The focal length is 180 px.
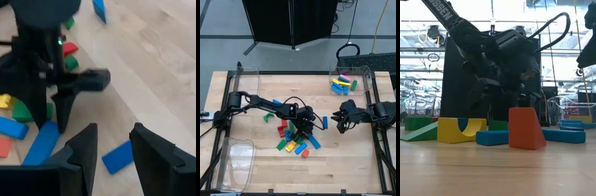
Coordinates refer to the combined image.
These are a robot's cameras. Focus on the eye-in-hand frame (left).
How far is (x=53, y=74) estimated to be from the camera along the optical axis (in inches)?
9.04

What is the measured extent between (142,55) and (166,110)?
11.7cm

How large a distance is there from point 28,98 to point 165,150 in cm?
21.9

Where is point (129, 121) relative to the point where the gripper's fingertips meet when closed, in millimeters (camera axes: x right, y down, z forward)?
(36, 17, 158)

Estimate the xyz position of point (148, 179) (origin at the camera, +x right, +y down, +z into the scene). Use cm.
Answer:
(2.3, 3.6, 7.8)

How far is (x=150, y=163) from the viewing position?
0.250 ft

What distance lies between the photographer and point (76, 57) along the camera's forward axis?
359 millimetres

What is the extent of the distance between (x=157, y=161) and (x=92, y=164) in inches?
1.12

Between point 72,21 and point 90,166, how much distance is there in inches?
15.73

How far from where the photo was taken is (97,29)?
388 mm

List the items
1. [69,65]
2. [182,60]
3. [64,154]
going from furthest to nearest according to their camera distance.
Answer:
1. [69,65]
2. [182,60]
3. [64,154]

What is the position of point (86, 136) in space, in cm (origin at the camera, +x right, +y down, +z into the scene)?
(-0.5, 1.8, 8.3)

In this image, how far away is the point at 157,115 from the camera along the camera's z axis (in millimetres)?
262

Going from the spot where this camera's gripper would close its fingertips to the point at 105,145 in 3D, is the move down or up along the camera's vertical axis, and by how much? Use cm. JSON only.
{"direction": "down", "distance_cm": 5.0}

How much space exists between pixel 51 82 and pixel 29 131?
0.365 feet

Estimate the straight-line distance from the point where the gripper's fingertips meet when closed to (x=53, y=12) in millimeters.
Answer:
111

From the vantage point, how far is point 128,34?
359 mm

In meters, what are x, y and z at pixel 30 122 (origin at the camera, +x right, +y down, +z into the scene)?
(-0.117, 0.043, 0.306)

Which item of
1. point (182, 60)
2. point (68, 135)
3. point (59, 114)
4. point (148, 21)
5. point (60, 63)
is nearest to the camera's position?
point (60, 63)

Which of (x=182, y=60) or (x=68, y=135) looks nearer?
(x=68, y=135)

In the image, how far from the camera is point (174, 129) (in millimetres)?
247

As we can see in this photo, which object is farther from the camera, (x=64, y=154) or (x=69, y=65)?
(x=69, y=65)

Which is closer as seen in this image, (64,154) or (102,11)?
(64,154)

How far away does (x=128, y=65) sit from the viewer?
32.0 cm

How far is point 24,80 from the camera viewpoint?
0.581 feet

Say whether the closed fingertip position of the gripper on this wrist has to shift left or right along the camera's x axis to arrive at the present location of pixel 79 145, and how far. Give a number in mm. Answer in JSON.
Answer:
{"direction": "left", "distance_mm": 19}

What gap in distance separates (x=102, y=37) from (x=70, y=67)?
0.327ft
